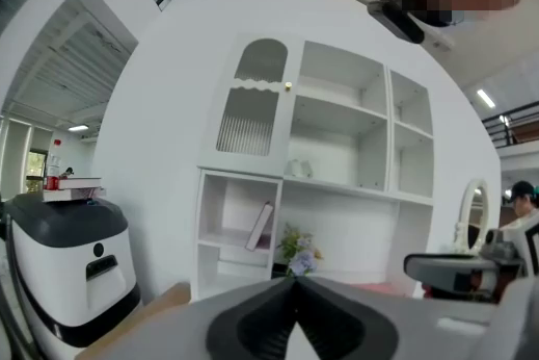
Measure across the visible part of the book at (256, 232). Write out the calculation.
True size ≈ 16.6 cm
Endpoints: (248, 250), (270, 203)
Size in the image = √((270 − 248)² + (250 − 203)²) = 52 px
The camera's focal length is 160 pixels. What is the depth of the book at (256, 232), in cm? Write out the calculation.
Distance = focal length × true size / size in the image = 160 × 16.6 / 52 = 51.1 cm
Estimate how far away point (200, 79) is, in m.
0.708
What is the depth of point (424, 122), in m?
0.618
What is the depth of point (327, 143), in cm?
77.5
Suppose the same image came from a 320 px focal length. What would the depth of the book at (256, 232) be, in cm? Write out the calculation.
Distance = focal length × true size / size in the image = 320 × 16.6 / 52 = 102.2 cm
